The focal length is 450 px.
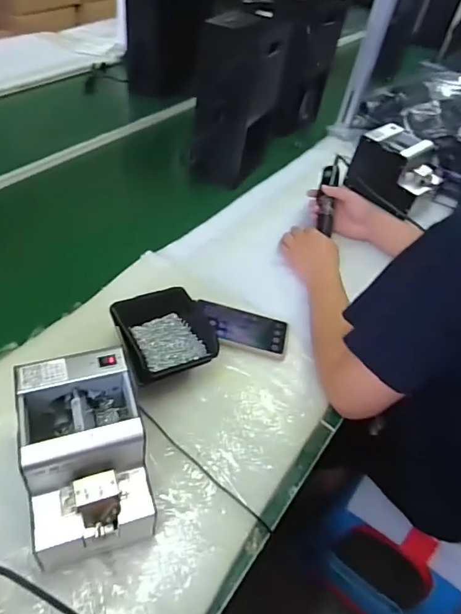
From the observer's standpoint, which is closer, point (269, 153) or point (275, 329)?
point (275, 329)

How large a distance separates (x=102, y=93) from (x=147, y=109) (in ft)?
0.67

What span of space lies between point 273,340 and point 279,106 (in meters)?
0.77

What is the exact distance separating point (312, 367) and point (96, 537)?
0.41 meters

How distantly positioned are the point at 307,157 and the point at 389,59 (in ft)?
3.55

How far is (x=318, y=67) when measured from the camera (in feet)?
4.18

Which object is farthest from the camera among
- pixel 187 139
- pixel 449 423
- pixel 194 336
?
pixel 187 139

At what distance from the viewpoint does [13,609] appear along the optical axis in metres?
0.48

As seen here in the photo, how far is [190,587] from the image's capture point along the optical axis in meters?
0.53

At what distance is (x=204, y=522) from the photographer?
0.57 meters

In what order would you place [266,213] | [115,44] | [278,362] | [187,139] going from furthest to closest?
1. [115,44]
2. [187,139]
3. [266,213]
4. [278,362]

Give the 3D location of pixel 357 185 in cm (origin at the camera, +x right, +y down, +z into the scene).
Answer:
(31.3, -30.8, 113.4)

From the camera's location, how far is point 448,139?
4.250 feet

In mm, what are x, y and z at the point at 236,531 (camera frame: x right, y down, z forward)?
(4, 265, 571)

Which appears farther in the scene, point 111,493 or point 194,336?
point 194,336

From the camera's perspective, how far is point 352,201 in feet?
3.25

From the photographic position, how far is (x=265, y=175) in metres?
1.14

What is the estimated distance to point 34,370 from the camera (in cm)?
50.1

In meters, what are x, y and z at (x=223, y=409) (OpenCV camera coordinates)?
(-0.012, 0.145, 0.677)

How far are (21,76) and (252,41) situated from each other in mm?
864

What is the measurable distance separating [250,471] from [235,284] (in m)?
0.35

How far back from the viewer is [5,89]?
1.30 m

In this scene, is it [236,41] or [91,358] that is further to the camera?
[236,41]
